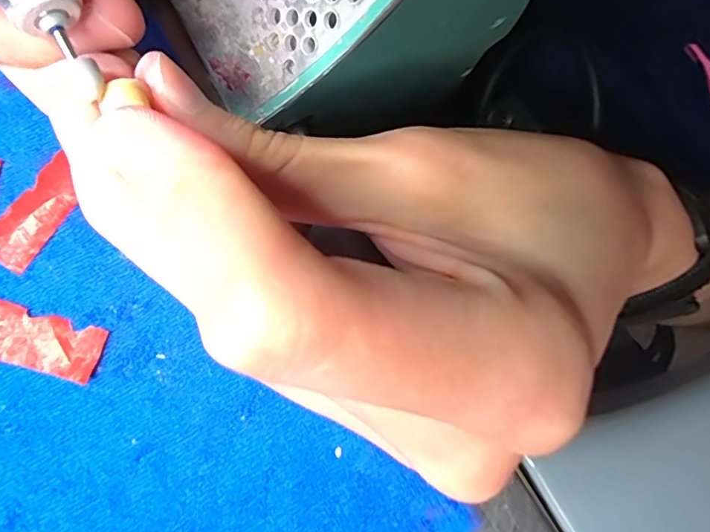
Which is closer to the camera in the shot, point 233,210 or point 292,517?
point 233,210

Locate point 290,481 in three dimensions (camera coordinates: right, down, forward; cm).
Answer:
(-1.9, 5.9, 14.4)

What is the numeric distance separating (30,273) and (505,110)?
0.622 feet

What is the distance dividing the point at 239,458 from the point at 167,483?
0.020m

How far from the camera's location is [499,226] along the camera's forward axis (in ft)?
0.349

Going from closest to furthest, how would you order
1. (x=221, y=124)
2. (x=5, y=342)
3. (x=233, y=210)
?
(x=233, y=210) → (x=221, y=124) → (x=5, y=342)

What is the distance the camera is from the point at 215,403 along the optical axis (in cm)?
14.4

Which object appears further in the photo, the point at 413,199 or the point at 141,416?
the point at 141,416

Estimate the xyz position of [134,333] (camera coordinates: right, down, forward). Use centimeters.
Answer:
(-6.4, 2.0, 14.2)

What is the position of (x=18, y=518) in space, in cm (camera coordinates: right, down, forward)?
(-9.1, 6.8, 13.3)

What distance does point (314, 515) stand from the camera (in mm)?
145

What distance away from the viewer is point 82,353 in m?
0.137

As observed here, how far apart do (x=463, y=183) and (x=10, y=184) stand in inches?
5.17

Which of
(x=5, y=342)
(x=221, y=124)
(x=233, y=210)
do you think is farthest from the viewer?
(x=5, y=342)

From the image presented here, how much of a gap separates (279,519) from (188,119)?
0.110 meters

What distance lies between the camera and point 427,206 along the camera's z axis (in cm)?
10.6

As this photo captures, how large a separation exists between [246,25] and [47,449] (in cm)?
13.7

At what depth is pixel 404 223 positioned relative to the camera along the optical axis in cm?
10.6

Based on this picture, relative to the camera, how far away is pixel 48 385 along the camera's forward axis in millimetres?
137

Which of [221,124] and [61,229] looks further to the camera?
[61,229]

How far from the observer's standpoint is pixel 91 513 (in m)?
0.136

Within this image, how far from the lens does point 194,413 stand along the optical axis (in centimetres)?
14.3
